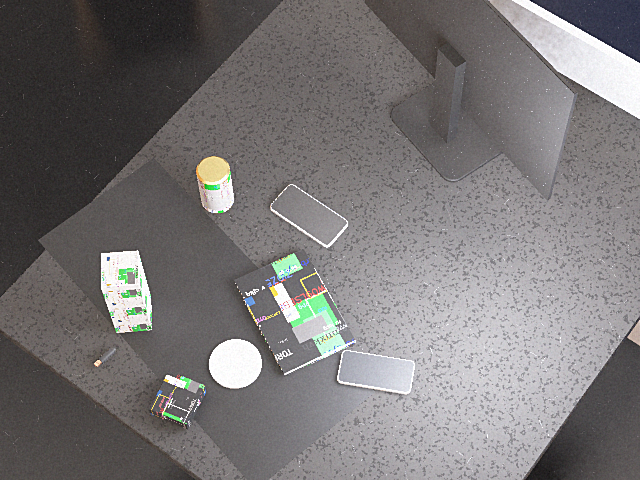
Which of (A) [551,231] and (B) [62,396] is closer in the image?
(A) [551,231]

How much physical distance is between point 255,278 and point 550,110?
2.198 ft

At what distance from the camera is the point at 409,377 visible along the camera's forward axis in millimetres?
2661

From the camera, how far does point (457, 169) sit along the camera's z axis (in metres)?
2.874

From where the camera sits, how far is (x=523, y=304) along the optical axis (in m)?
2.739

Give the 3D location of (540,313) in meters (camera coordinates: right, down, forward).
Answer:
(0.428, 0.143, 2.730)

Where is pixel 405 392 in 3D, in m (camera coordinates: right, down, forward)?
(0.161, 0.287, 2.648)

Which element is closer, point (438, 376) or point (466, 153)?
point (438, 376)

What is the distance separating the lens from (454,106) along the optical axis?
279.2 centimetres

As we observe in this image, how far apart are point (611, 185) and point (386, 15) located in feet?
1.885

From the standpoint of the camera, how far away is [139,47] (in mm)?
4152

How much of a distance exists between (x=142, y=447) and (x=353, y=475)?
1.113 meters

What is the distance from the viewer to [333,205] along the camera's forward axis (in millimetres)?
2850

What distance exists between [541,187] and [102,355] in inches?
35.40

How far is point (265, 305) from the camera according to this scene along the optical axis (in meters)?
2.730

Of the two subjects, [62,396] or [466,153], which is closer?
[466,153]

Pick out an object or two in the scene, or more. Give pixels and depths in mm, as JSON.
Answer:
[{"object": "box", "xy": [126, 291], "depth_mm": 2570}, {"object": "phone", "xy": [376, 372], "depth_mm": 2667}]

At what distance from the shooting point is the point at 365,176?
9.453 ft
